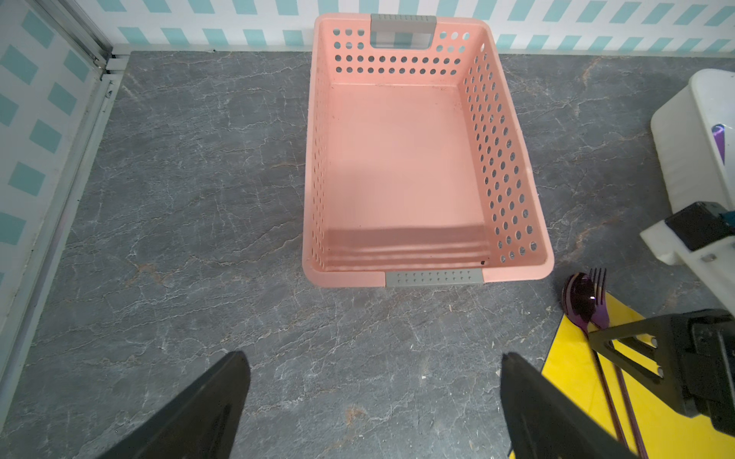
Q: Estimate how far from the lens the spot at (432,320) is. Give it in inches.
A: 10.8 inches
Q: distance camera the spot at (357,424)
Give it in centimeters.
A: 23.9 centimeters
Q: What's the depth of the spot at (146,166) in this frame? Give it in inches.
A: 12.4 inches
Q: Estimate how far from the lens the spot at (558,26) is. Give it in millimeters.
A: 434 millimeters
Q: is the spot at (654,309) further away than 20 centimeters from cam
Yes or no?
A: yes
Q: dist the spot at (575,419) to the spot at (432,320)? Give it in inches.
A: 8.7 inches
